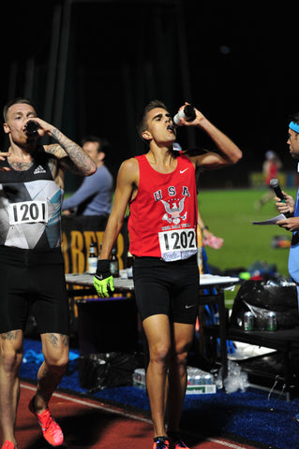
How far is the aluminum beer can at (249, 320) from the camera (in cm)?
1340.2
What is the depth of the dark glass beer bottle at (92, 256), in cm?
1527.7
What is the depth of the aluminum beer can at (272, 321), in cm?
1328.9
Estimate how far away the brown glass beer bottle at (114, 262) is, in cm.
1464.8
